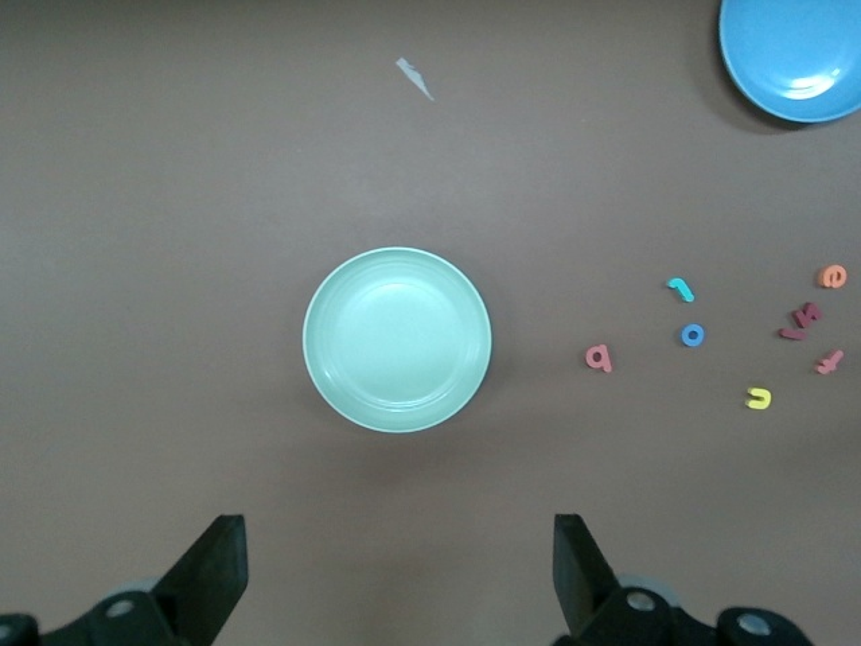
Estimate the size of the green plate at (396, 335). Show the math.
True size ≈ 19.6 cm
Edge pixels: (331, 274), (462, 405)
Size in pixels = √((462 − 331)² + (405 − 274)²) = 185 px
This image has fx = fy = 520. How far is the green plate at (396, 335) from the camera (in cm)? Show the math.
Depth = focal length × true size ÷ size in pixels = 520 × 19.6 ÷ 185 = 55.1 cm
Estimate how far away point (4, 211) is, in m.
0.55
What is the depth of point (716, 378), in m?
0.59
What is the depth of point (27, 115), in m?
0.54
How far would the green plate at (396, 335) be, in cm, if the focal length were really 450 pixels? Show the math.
Depth = focal length × true size ÷ size in pixels = 450 × 19.6 ÷ 185 = 47.7 cm
